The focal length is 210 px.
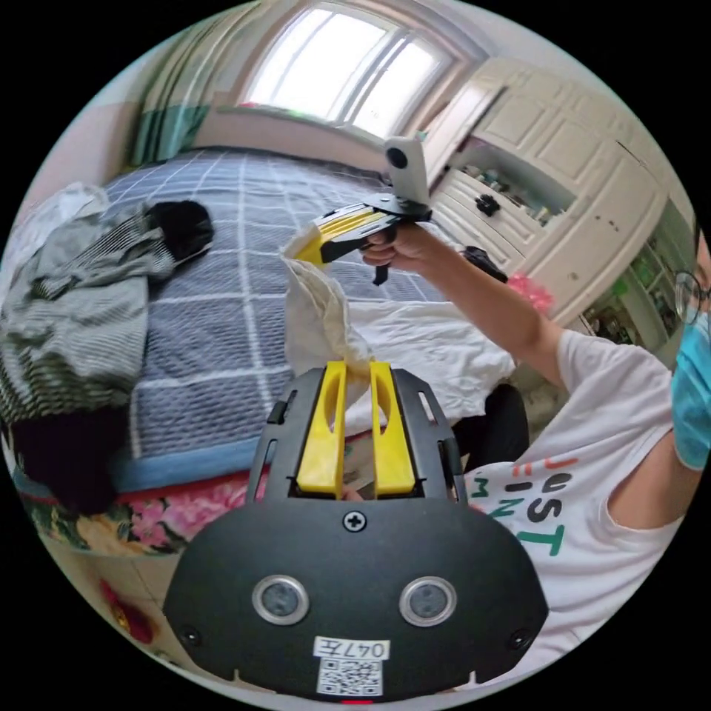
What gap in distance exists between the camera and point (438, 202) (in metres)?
1.304

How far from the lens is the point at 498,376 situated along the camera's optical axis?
1.941 feet

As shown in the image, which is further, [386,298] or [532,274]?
[532,274]

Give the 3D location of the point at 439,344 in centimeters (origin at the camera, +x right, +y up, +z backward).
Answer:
(20.6, 4.6, -51.5)

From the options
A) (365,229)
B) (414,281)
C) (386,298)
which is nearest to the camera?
(365,229)

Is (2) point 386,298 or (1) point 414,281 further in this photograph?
(1) point 414,281

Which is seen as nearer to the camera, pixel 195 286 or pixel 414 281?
pixel 195 286

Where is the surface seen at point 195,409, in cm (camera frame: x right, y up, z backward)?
(-19.6, -5.6, -20.0)

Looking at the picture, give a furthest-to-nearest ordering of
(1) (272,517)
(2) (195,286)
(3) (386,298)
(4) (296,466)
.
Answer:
(3) (386,298) > (2) (195,286) > (4) (296,466) > (1) (272,517)

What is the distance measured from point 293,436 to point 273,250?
49.1cm

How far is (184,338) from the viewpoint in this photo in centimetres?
23.5

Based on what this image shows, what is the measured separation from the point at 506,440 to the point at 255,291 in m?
0.690

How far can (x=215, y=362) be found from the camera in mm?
241

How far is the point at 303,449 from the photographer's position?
0.072 m

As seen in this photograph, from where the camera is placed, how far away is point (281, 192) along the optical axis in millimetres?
658

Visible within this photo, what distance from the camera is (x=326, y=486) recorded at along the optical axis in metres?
0.061

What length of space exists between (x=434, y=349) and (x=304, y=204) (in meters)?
0.727

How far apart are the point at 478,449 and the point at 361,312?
47.0cm

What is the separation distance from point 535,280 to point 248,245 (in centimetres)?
144.5

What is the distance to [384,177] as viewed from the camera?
5.004 feet

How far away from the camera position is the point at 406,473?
65 millimetres

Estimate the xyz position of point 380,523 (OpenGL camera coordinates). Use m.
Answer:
(0.005, -0.043, -0.046)
